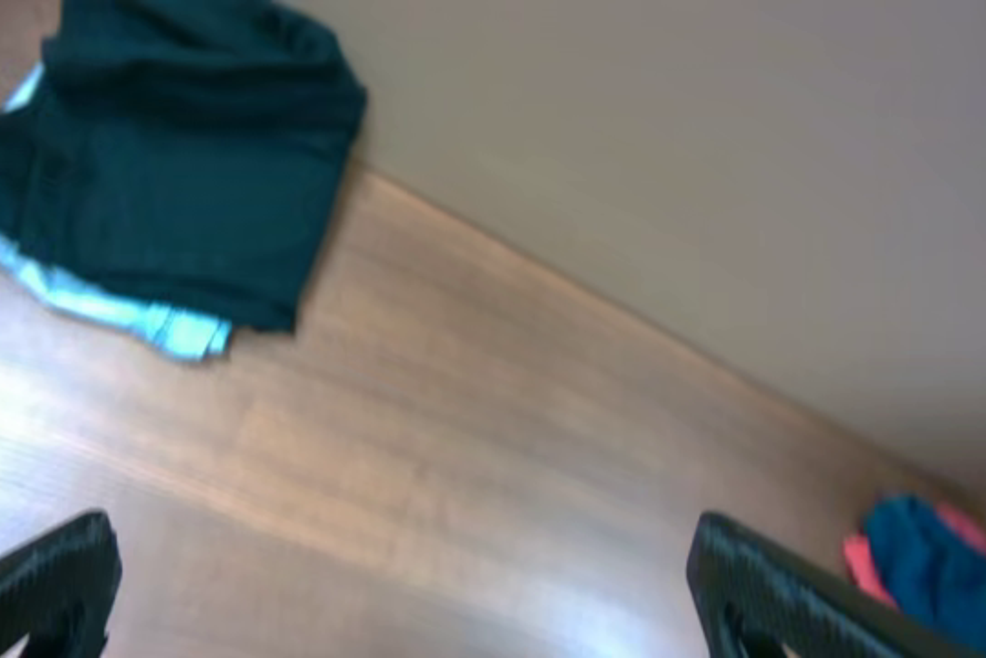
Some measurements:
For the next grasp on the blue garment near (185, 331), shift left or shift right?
That's left.
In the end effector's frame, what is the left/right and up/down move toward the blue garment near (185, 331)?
Go 18.1 cm to the left and 13.9 cm down.
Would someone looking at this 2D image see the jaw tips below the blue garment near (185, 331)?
Yes.
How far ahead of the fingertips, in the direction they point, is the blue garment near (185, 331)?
About 35.8 cm, forward only.
